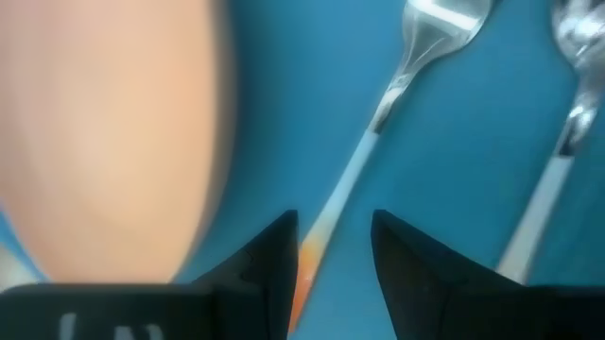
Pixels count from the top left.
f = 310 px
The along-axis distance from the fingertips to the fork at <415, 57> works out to 20 mm.
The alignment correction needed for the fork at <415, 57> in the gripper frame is 28 mm to the right and 56 mm up.
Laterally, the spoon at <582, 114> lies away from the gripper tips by 72 mm to the right.
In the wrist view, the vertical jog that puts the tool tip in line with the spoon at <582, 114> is 40 mm up.
